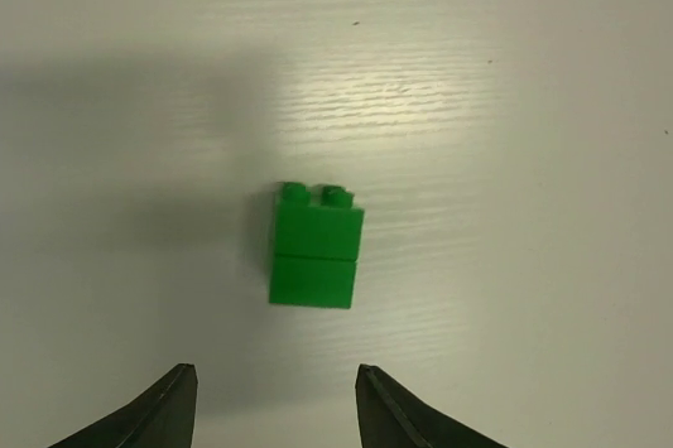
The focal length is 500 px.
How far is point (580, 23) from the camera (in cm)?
19.0
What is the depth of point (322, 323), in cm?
22.6
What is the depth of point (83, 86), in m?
0.18
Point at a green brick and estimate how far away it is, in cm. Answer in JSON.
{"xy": [316, 283], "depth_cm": 18.8}
